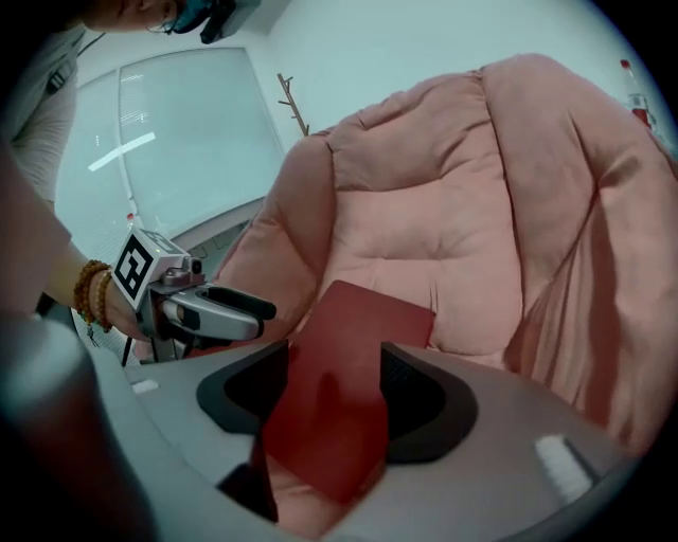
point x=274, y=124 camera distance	92.1 centimetres
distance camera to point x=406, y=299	23.5 centimetres
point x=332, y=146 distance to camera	33.4 centimetres
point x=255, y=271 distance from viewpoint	28.1 centimetres
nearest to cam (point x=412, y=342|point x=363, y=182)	point x=412, y=342
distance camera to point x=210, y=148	70.4 centimetres
